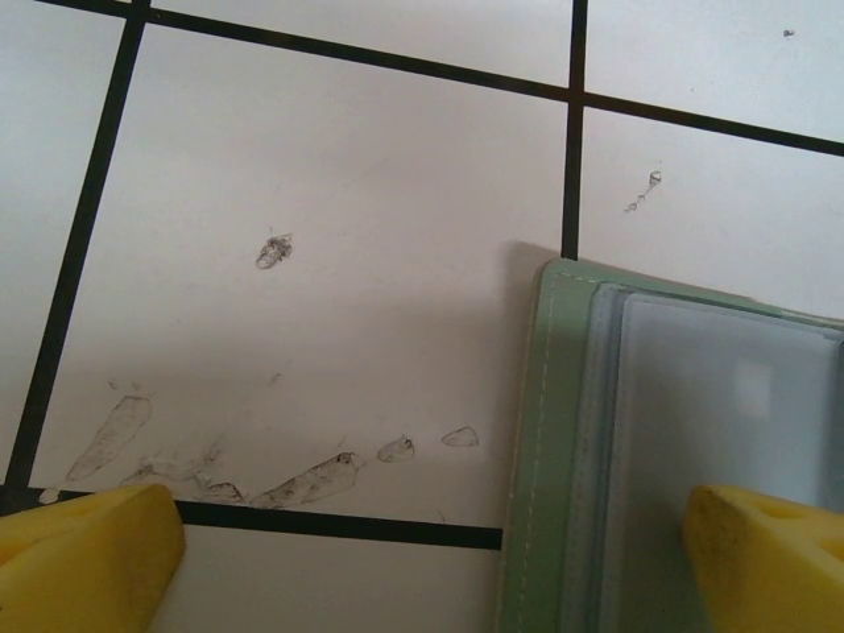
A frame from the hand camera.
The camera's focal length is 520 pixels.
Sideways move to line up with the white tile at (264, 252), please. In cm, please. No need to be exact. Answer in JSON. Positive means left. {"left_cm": 3}
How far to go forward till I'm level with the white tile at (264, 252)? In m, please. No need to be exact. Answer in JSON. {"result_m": 0.03}
